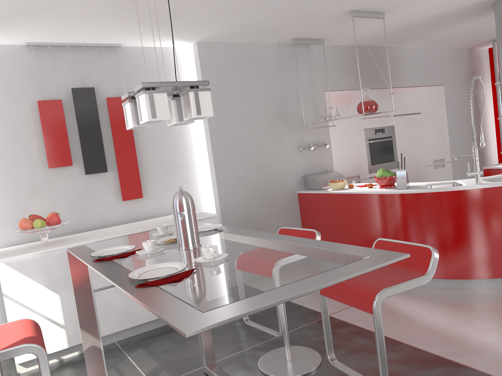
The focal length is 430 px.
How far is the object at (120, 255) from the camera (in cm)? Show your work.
Edge pixels: (94, 261), (141, 249)
Real size ≈ 22.3 cm
Size in the image = √((141 − 94)² + (261 − 249)²) = 49 px
Depth = focal length × real size / size in the image = 430 × 22.3 / 49 = 195.7 cm
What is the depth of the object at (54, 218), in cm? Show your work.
Edge pixels: (45, 221), (60, 217)
Real size ≈ 12.4 cm
Size in the image = √((60 − 45)² + (221 − 217)²) = 16 px
Depth = focal length × real size / size in the image = 430 × 12.4 / 16 = 333.2 cm
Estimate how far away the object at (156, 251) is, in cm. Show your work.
Edge pixels: (136, 253), (164, 248)
Real size ≈ 13.0 cm
Size in the image = √((164 − 136)² + (253 − 248)²) = 28 px
Depth = focal length × real size / size in the image = 430 × 13.0 / 28 = 199.6 cm
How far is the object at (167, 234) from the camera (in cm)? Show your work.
Edge pixels: (152, 235), (173, 232)
Real size ≈ 12.3 cm
Size in the image = √((173 − 152)² + (235 − 232)²) = 21 px
Depth = focal length × real size / size in the image = 430 × 12.3 / 21 = 251.9 cm
